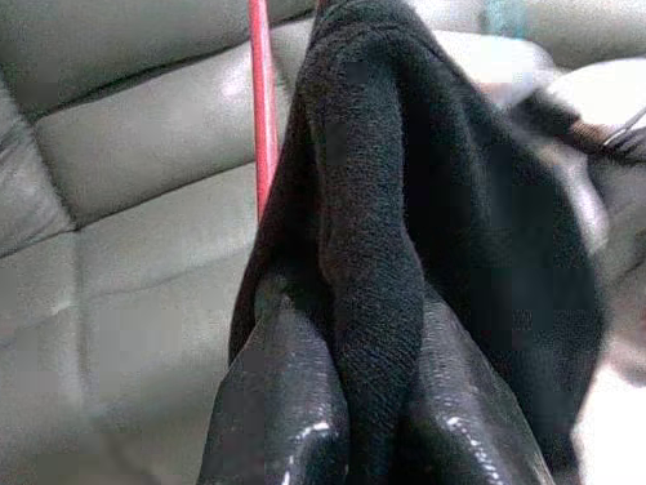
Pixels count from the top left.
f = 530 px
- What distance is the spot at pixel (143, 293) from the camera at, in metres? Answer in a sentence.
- The distance from the camera to the spot at pixel (143, 293) is 0.787 meters.
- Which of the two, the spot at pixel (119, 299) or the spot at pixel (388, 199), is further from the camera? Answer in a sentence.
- Of the spot at pixel (119, 299) and the spot at pixel (388, 199), the more distant from the viewpoint is the spot at pixel (119, 299).
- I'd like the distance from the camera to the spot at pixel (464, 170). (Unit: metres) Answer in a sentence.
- The distance from the camera to the spot at pixel (464, 170) is 0.081 meters.
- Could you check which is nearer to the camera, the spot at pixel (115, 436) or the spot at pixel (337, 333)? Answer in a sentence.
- Measured from the camera, the closer of the spot at pixel (115, 436) and the spot at pixel (337, 333) is the spot at pixel (337, 333).
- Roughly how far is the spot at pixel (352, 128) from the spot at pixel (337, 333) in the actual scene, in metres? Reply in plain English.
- Straight-line distance, the spot at pixel (352, 128) to the spot at pixel (337, 333): 0.026 meters.
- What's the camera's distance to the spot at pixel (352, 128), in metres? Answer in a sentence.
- The distance between the lens and the spot at pixel (352, 128) is 0.068 meters.
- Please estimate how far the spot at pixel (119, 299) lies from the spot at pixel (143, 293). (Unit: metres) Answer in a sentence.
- The spot at pixel (143, 293) lies at a distance from the spot at pixel (119, 299) of about 0.039 meters.
